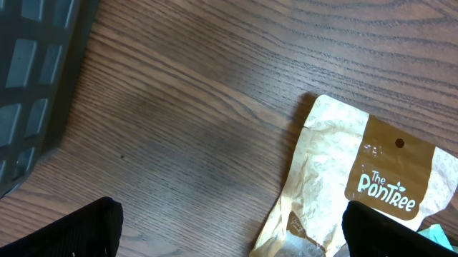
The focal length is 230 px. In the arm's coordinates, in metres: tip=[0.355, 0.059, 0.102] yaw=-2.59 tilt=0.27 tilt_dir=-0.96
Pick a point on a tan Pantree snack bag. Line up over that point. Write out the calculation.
Tan Pantree snack bag: pixel (361, 161)
Spot straight below the gripper: (231, 143)
Gap right in the image ≈ 0.098 m
Gap up in the image ≈ -0.004 m
Image right, in the arm's axes = (cos(yaw), sin(yaw)) = (cos(-2.59), sin(-2.59)) = (-0.852, -0.524)
Image up, in the arm's axes = (-sin(yaw), cos(yaw)) = (0.524, -0.852)
Move = gap right * image right + gap up * image up = 0.098 * (-0.852, -0.524) + (-0.004) * (0.524, -0.852) = (-0.086, -0.048) m
Goal = tip + move = (0.355, 0.059) + (-0.086, -0.048) = (0.269, 0.011) m
Length of the move = sqrt((-0.086)^2 + (-0.048)^2) = 0.098 m
Lined up already (within 0.02 m)? 0.098 >= 0.02, so no
